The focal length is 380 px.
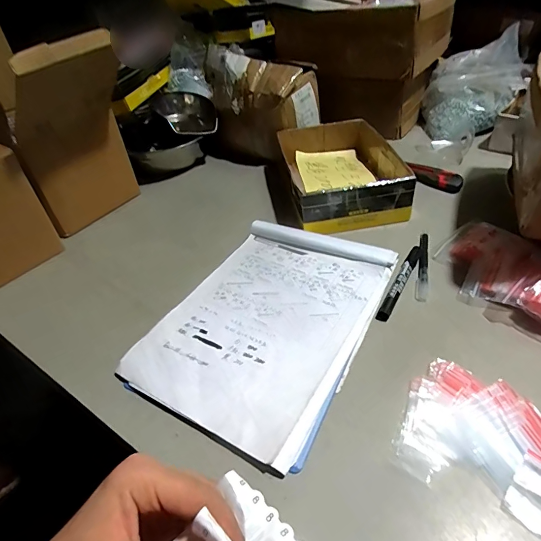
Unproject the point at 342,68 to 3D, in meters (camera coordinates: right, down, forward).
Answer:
(0.149, -0.418, 0.780)

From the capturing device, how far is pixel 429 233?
549mm

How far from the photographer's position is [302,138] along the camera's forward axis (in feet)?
2.376

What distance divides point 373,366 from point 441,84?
64.6cm

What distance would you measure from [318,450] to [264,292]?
0.677ft

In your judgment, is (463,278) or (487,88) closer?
(463,278)

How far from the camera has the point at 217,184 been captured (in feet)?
2.624

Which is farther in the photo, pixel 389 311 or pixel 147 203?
pixel 147 203

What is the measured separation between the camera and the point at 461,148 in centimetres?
72.3

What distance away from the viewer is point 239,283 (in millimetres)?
511

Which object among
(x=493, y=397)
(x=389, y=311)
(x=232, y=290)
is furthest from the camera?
(x=232, y=290)

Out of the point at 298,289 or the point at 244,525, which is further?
the point at 298,289

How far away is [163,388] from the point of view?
1.323ft

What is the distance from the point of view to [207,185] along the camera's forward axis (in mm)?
801

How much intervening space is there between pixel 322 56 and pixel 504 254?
550mm

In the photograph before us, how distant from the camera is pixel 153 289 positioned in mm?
797

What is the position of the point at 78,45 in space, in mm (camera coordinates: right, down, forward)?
(-232, -272, 460)

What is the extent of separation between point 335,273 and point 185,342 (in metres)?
0.209

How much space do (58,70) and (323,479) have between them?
547mm

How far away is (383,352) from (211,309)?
0.212 meters

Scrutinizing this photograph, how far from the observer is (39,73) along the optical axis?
1.483ft

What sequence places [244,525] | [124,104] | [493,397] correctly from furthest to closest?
[124,104]
[493,397]
[244,525]

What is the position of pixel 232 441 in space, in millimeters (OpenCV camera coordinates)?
(-35, 156, 349)
